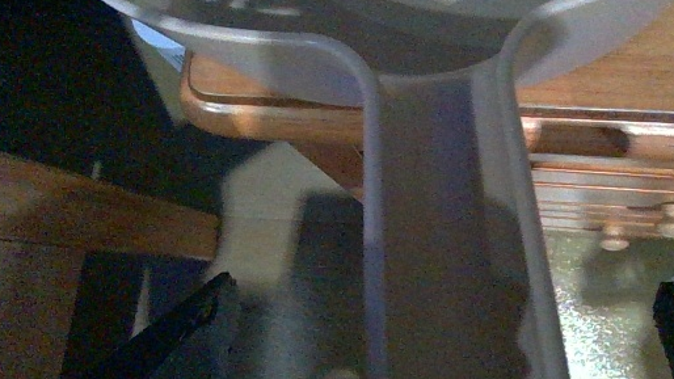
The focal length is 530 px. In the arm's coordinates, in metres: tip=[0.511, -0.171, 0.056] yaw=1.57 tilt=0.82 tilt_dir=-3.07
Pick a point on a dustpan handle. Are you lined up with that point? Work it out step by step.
Dustpan handle: pixel (441, 193)
Where the gripper would land if lowered vertically: (445, 296)
Gap right in the image ≈ 0.000 m
Gap up in the image ≈ 0.018 m
Image right, in the arm's axes = (cos(yaw), sin(yaw)) = (cos(1.57), sin(1.57)) = (0.001, 1.000)
Image up, in the arm's axes = (-sin(yaw), cos(yaw)) = (-1.000, 0.001)
Move = gap right × image right + gap up × image up = 0.000 × (0.001, 1.000) + 0.018 × (-1.000, 0.001) = (-0.018, 0.000) m
Target = tip + move = (0.511, -0.171) + (-0.018, 0.000) = (0.493, -0.171) m
Length of the move = √((-0.018)² + 0.000²) = 0.018 m
Lined up (within 0.02 m)? 0.018 < 0.02, so yes
